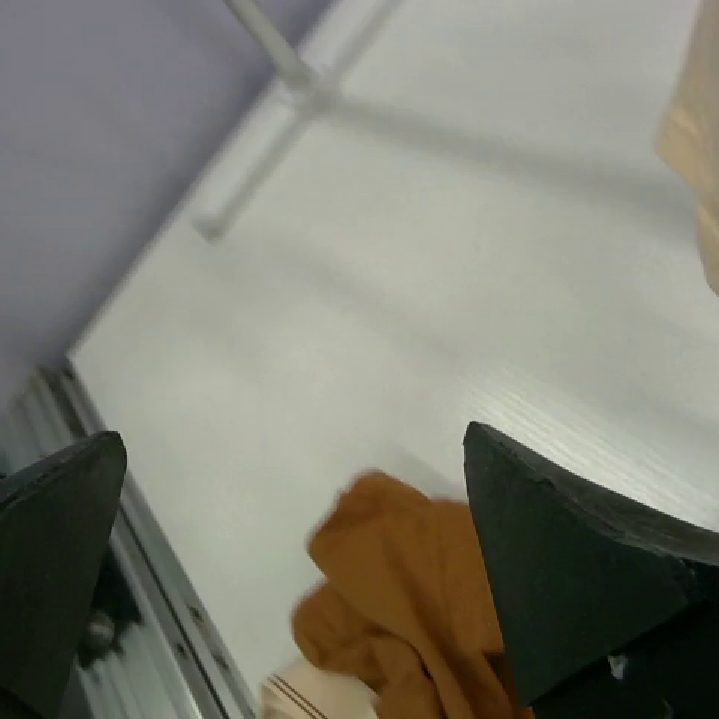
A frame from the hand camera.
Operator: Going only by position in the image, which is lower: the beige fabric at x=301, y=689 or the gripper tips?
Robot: the beige fabric at x=301, y=689
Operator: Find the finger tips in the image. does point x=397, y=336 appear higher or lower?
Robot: higher
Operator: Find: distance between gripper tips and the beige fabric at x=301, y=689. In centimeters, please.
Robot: 26.8 cm
